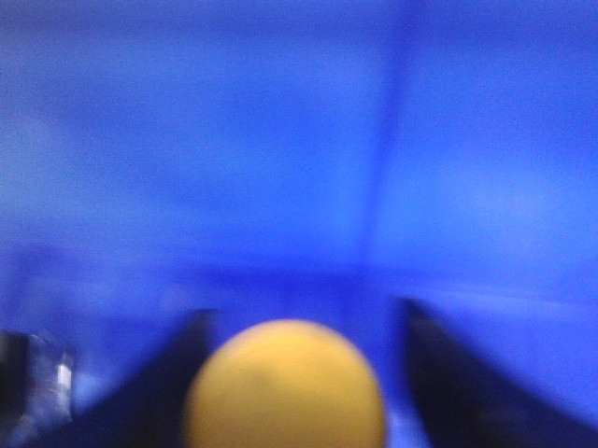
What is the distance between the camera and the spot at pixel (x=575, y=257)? Approximately 12.7 centimetres
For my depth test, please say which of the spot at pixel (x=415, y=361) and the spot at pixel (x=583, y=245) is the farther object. The spot at pixel (x=583, y=245)
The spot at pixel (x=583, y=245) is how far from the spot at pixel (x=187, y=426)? Approximately 10.6 centimetres
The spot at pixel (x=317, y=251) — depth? Approximately 14.8 centimetres
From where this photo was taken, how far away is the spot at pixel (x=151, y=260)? Approximately 18.3 centimetres
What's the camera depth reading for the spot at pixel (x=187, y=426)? Approximately 8.4 centimetres
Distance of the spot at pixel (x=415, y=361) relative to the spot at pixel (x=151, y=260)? Approximately 12.2 centimetres
